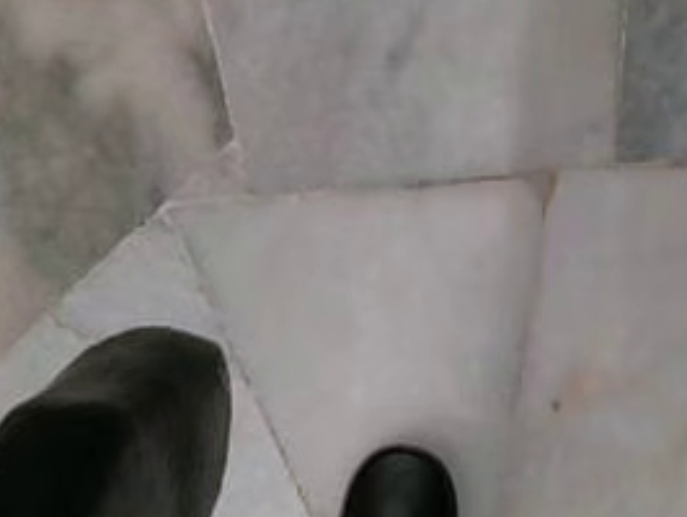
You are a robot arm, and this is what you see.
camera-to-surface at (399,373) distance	653 mm
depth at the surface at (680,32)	638 mm
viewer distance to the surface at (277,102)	676 mm
